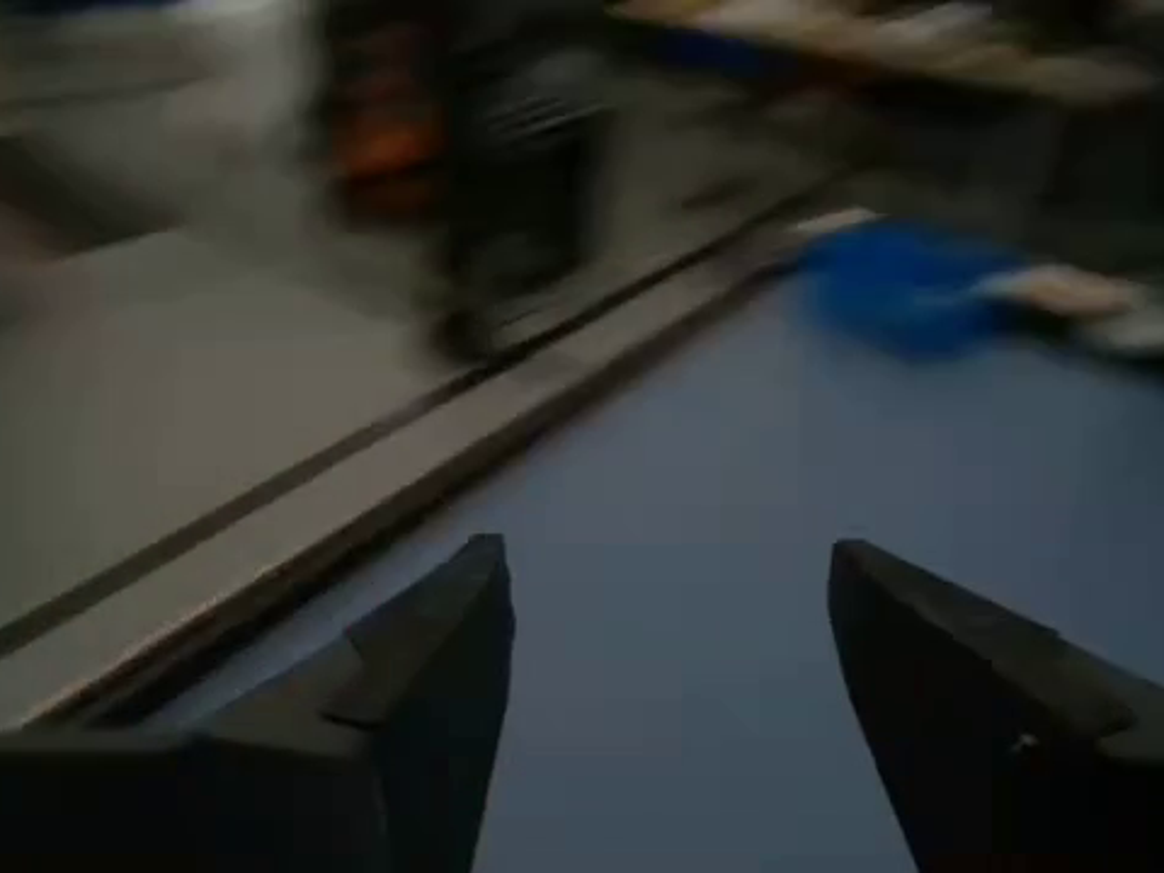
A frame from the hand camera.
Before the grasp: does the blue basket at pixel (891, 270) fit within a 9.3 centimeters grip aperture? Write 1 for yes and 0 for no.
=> 0
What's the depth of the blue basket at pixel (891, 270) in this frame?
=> Around 66.3 centimeters.
